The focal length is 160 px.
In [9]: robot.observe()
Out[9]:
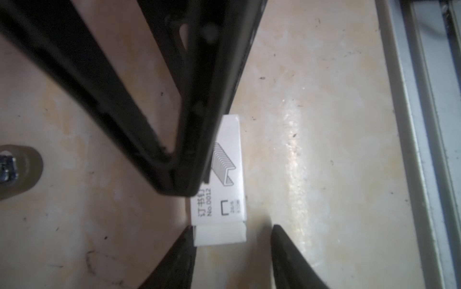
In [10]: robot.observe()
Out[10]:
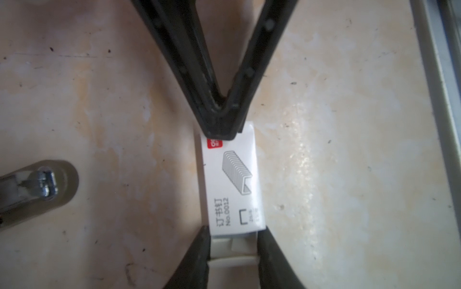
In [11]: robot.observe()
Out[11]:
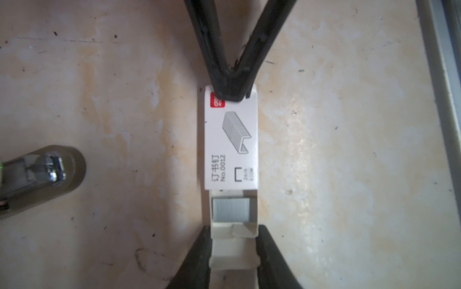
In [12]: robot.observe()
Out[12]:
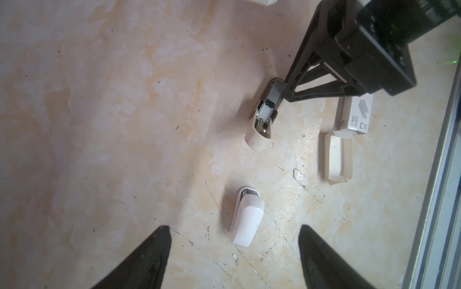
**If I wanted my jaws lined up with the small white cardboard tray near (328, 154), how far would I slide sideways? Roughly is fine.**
Roughly 5 in to the right.

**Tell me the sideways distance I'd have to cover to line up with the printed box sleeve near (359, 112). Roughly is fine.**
Roughly 7 in to the right for the printed box sleeve near (359, 112).

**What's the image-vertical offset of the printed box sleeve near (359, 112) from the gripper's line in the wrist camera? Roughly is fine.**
Offset is 1 in up.

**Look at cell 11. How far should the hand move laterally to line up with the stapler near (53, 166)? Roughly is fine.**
That's 4 in to the left.

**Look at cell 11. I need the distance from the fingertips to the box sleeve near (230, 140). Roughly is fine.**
I estimate 2 in.

